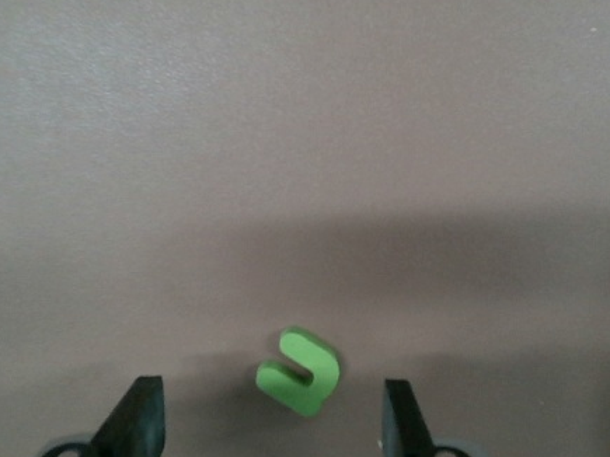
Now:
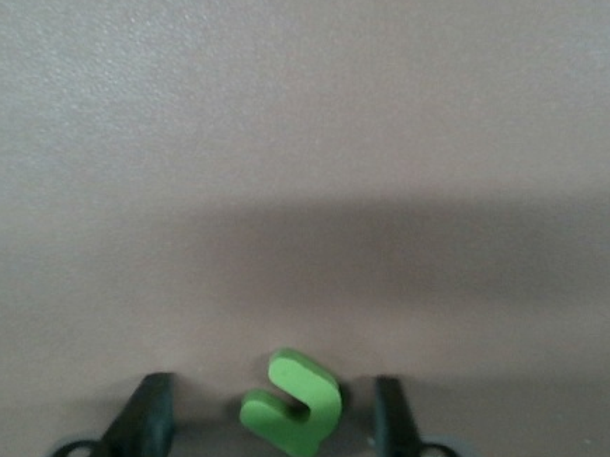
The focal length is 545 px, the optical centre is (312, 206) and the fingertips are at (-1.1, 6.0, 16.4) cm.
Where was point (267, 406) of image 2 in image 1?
[278, 373]
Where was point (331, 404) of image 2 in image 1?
[330, 370]
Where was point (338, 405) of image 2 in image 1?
[336, 371]
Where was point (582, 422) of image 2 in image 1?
[538, 388]
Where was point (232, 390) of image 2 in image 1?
[249, 359]
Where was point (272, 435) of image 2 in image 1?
[282, 396]
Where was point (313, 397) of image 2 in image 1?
[316, 365]
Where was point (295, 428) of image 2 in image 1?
[301, 390]
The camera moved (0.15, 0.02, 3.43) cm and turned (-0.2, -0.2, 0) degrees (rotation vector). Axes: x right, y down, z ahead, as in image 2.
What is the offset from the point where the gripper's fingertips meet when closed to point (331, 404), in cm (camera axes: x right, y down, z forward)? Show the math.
Match in image 1: (330, 370)
Lens distortion: small
Corrected for the turn = (330, 370) rotated by (0.2, 0.2, 0) degrees = (332, 368)
Disparity in y = 368 - 404 = -36 px
Pixels from centre = 368 - 206 = 162 px
Depth = (focal length × move down - pixels from centre × move ahead) / disparity = (545 × 0.02 - 162 × 3.43) / (-36) = (10.9 - 555.66) / (-36) = -544.76 / (-36) = 15.1 cm
Right of the camera = (x - centre x) × depth / focal length = (331 - 312) × 15.1 / 545 = 0.5 cm
Down from the camera = (y - centre y) × depth / focal length = (404 - 206) × 15.1 / 545 = 5.5 cm
Offset = (right, down, depth) - fingertips = (0.5, 5.5, 15.1) - (-1.1, 6.0, 16.4) = (1.6, -0.5, -1.3) cm
Between the fingers? yes
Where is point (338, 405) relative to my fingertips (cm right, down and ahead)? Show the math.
Match in image 1: (336, 371)
Lens distortion: small
Corrected for the turn = (336, 371) rotated by (0.2, 0.2, 0) degrees = (338, 369)
Disparity in y = 369 - 405 = -36 px
Pixels from centre = 369 - 206 = 163 px
Depth = (focal length × move down - pixels from centre × move ahead) / disparity = (545 × 0.02 - 163 × 3.43) / (-36) = (10.9 - 559.09) / (-36) = -548.19 / (-36) = 15.2 cm
Right of the camera = (x - centre x) × depth / focal length = (338 - 312) × 15.2 / 545 = 0.7 cm
Down from the camera = (y - centre y) × depth / focal length = (405 - 206) × 15.2 / 545 = 5.6 cm
Offset = (right, down, depth) - fingertips = (0.7, 5.6, 15.2) - (-1.1, 6.0, 16.4) = (1.8, -0.4, -1.2) cm
Between the fingers? yes
